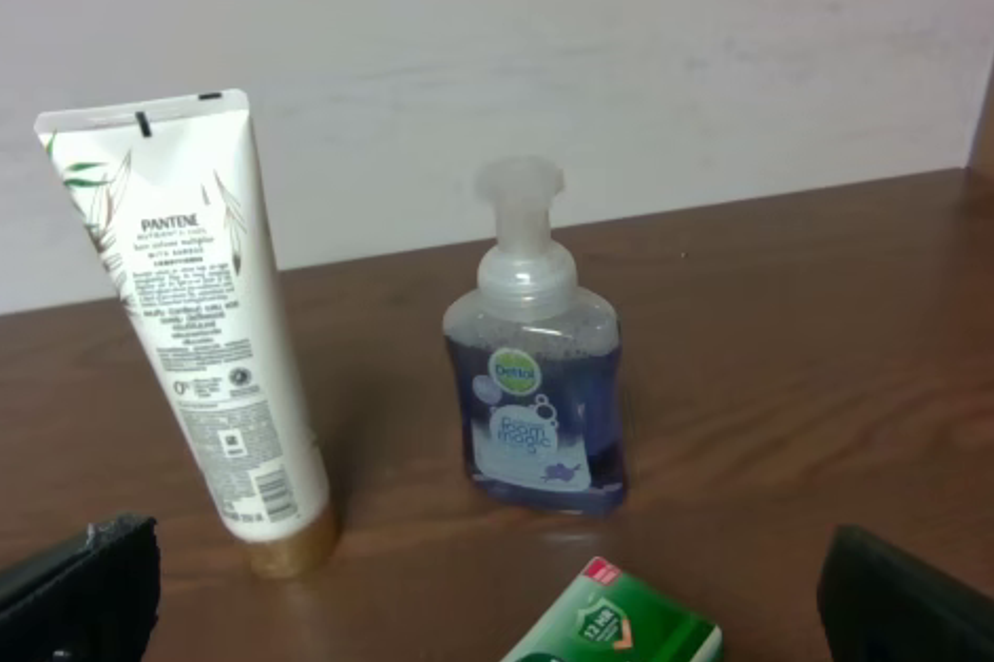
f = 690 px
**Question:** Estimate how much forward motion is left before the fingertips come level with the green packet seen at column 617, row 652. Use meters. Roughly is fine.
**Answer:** 0.08 meters

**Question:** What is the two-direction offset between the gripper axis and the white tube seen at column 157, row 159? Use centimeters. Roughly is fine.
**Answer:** left 11 centimeters, then up 3 centimeters

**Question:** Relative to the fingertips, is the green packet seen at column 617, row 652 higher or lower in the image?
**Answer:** lower

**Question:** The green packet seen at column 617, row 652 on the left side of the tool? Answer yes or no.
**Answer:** no

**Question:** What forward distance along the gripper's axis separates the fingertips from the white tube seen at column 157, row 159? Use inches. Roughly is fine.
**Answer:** 6 inches

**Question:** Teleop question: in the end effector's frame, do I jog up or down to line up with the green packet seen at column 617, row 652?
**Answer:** down

